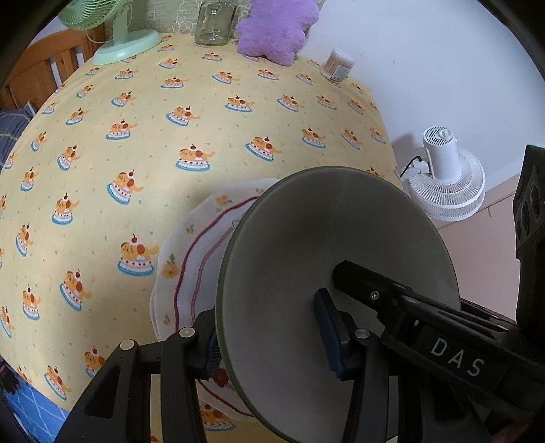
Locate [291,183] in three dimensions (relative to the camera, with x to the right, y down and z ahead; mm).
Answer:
(7, -21, 79)

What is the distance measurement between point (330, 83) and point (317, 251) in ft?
1.361

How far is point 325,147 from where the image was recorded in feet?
0.882

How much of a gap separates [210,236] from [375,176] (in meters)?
0.108

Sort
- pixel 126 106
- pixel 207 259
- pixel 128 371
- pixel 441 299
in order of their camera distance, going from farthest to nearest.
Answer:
1. pixel 126 106
2. pixel 207 259
3. pixel 441 299
4. pixel 128 371

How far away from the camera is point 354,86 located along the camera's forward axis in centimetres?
38.5

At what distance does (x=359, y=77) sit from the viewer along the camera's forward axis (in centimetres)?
40.1

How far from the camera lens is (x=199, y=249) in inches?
5.16

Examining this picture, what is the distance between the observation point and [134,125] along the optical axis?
7.37 inches

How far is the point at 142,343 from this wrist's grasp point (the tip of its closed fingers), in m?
0.126

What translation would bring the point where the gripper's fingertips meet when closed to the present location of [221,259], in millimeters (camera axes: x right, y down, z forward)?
(-36, -20, 8)

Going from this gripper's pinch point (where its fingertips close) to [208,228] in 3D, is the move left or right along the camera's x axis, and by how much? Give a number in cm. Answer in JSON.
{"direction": "left", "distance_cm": 4.5}

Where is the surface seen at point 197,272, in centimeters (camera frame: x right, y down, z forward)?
(-4.9, 2.2, 12.7)

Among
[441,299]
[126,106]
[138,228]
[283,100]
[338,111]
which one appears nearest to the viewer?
[441,299]

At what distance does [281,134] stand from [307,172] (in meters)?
0.199

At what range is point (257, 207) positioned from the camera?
0.069 m

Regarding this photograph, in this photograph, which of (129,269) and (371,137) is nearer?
(129,269)

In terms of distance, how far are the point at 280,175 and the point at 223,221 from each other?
0.113 metres

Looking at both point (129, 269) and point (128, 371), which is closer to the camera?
point (128, 371)

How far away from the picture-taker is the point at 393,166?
32.0cm

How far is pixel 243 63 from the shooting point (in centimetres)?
28.1

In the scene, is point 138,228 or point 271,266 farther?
point 138,228

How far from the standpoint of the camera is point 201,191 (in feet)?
0.636

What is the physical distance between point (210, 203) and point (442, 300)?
17.1cm

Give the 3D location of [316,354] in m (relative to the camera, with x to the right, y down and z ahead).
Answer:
(0.025, 0.070, 0.110)

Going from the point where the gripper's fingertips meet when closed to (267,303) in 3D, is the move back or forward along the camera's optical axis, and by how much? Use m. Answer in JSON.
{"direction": "back", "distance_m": 0.027}

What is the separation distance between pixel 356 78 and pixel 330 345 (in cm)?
60.2
